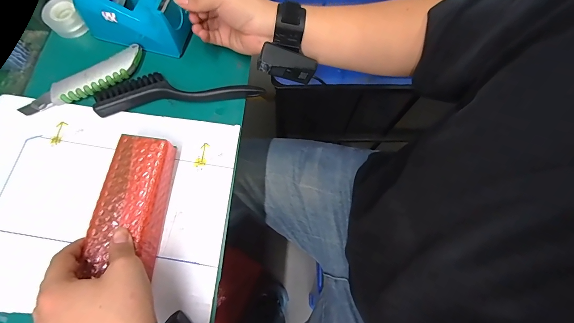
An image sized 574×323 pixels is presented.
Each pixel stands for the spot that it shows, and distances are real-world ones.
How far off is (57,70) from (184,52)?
0.607 feet

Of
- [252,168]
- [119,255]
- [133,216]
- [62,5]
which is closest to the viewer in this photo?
[119,255]

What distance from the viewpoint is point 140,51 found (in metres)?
0.392

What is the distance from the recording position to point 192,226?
0.334 m

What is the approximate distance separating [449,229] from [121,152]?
1.096 feet

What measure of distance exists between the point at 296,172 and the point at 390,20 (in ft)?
0.980

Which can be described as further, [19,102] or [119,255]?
[19,102]

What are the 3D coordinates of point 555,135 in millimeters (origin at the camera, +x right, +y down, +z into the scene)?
(143, -14, 150)

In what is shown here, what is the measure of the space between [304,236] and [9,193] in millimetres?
437

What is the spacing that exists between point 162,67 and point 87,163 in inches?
6.67

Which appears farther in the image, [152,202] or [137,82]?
[137,82]

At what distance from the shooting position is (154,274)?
1.032ft

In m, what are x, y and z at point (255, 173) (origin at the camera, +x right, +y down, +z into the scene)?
(-0.062, 0.025, 0.560)

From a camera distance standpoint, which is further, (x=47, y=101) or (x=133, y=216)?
(x=47, y=101)

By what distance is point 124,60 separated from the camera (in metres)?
0.383

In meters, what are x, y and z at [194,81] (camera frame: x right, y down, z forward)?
(-0.140, -0.121, 0.424)

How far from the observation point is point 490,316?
172 millimetres

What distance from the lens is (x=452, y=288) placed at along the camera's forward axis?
20.1 cm

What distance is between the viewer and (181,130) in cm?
37.3

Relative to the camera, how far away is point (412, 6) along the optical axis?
0.324 metres

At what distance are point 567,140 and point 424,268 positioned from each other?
0.443 feet

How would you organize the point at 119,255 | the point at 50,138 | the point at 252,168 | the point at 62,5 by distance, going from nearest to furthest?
the point at 119,255 < the point at 50,138 < the point at 62,5 < the point at 252,168

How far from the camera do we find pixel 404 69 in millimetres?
357
